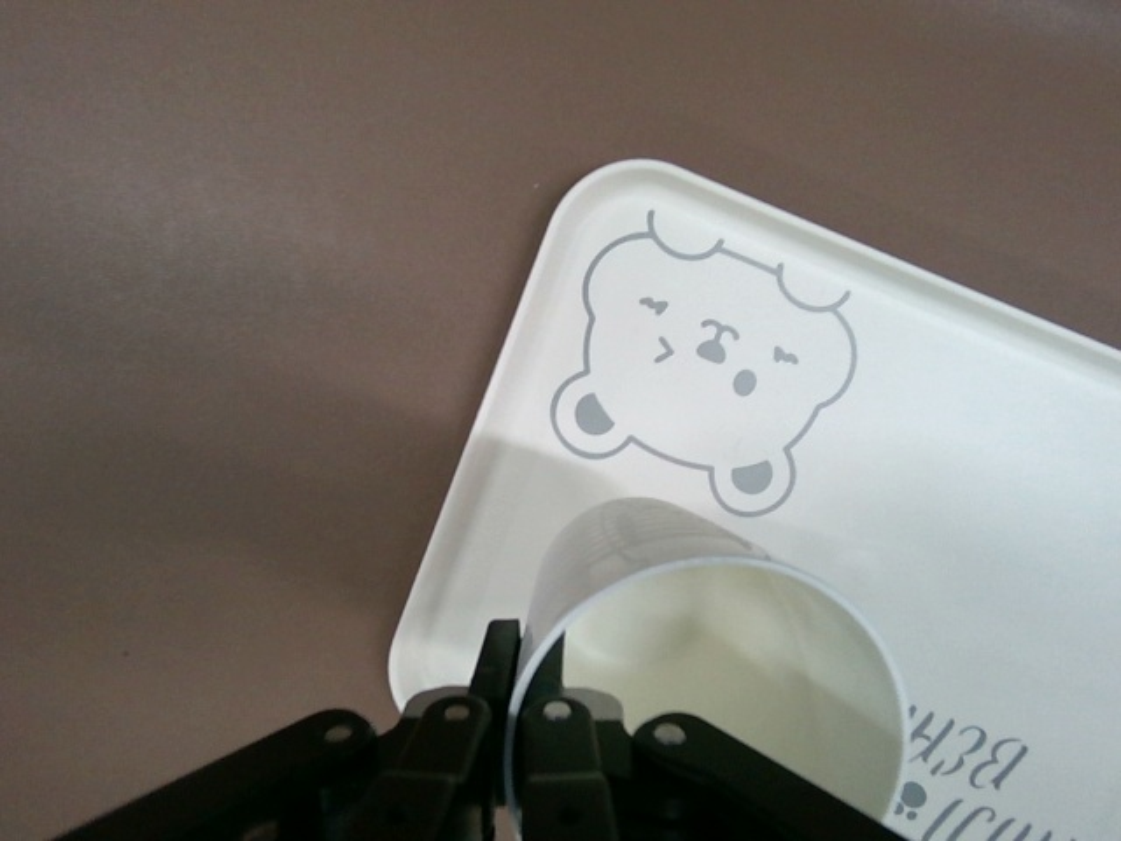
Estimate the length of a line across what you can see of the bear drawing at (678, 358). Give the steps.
Real size ≈ 9.1 cm
Edges: (588, 321), (818, 416)
Size in pixels = √((818 − 588)² + (416 − 321)²) = 249 px
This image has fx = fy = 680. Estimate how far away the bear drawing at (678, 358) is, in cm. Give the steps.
Distance = focal length × real size / size in pixels = 680 × 9.1 / 249 = 24.9 cm
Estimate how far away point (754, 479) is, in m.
0.250
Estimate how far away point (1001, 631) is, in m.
0.259
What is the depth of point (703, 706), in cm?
19.3
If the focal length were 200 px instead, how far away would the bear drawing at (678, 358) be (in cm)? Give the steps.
Distance = focal length × real size / size in pixels = 200 × 9.1 / 249 = 7.3 cm
